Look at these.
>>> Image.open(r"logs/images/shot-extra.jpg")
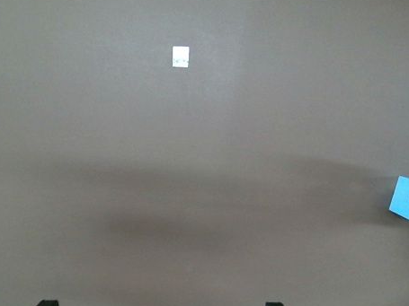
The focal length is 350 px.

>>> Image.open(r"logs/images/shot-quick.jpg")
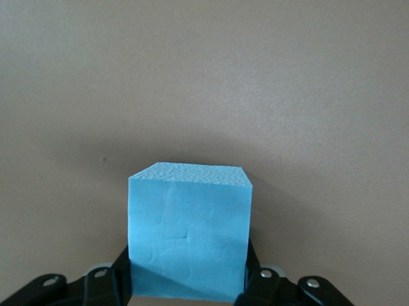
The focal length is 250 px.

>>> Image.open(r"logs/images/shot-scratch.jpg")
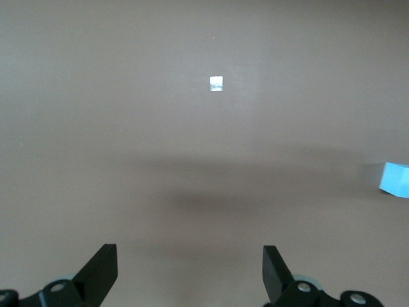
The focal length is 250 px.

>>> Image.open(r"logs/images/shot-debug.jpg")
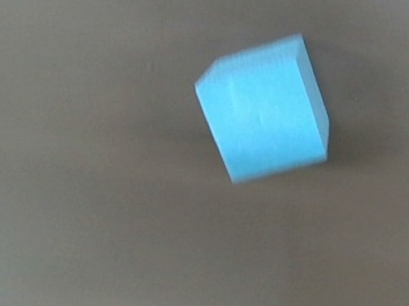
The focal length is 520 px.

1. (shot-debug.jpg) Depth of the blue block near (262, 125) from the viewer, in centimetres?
28.6
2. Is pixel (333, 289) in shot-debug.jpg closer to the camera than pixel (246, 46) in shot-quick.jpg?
No
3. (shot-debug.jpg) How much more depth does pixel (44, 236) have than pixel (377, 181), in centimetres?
8.5
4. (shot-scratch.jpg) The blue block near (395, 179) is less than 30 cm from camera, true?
No
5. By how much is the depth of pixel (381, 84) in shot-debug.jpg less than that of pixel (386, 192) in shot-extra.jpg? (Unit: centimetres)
28.0
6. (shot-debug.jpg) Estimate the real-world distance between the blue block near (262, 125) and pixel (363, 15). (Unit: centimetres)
9.9
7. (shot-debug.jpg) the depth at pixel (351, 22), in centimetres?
31.1
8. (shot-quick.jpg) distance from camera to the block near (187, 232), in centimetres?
12.4
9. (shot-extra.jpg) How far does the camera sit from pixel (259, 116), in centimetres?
56.1
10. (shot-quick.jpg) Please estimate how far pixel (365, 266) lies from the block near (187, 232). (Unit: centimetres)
13.4
